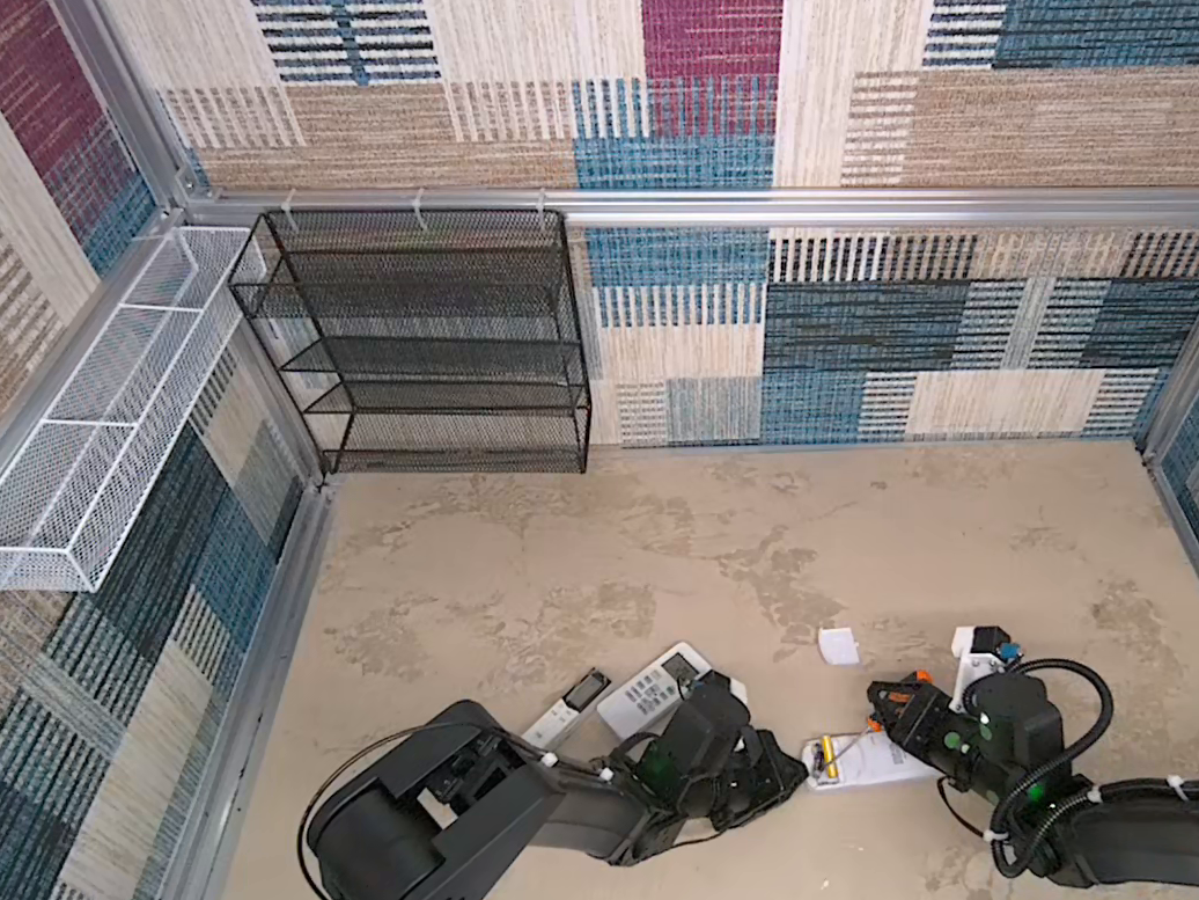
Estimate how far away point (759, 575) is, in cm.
110.4
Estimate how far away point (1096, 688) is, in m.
0.794
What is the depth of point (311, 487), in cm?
126.1
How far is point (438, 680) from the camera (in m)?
1.011
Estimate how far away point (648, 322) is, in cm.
112.6
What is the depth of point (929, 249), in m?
1.060
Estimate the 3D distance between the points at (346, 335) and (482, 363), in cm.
16.9
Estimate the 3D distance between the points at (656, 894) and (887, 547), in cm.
52.6
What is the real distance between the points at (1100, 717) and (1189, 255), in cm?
63.5
